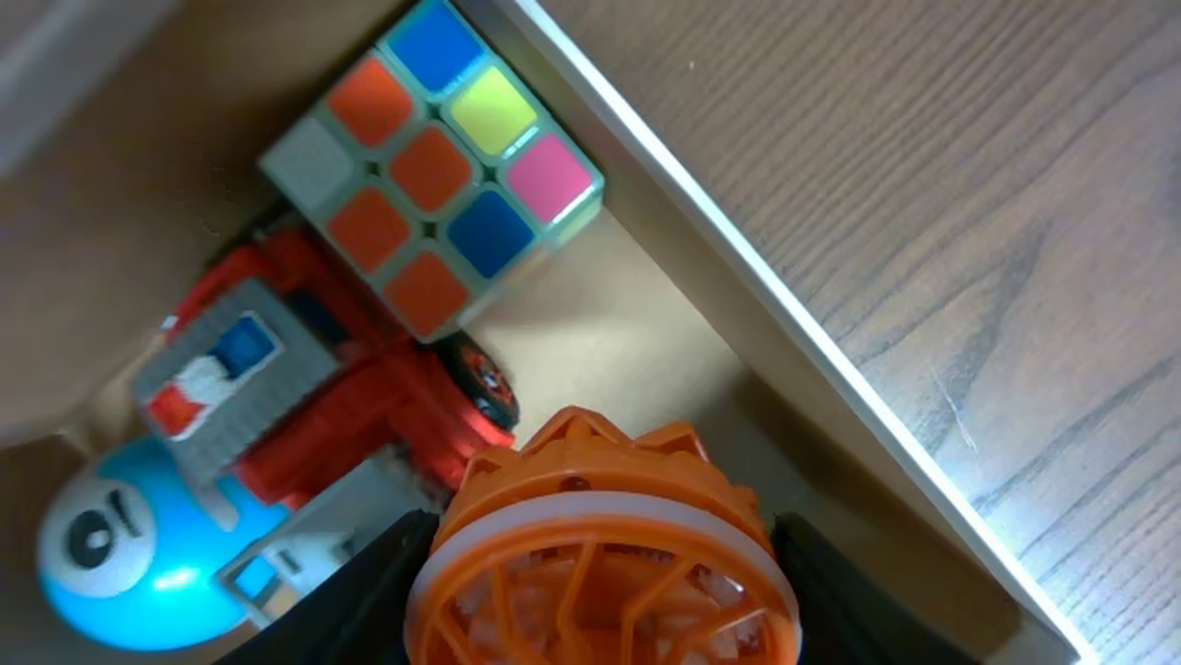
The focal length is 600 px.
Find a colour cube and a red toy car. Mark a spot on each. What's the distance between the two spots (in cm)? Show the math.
Colour cube: at (429, 165), depth ≈ 13.3 cm
Red toy car: at (281, 422), depth ≈ 12.5 cm
Gap across the image ≈ 6.3 cm
Depth gap = 13.3 - 12.5 = 0.8 cm
Total distance = √(gap across the image² + depth gap²) = √(6.3² + 0.8²) = 6.4 cm
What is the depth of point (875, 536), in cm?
15.9
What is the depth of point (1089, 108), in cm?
19.2
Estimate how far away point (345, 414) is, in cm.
13.0
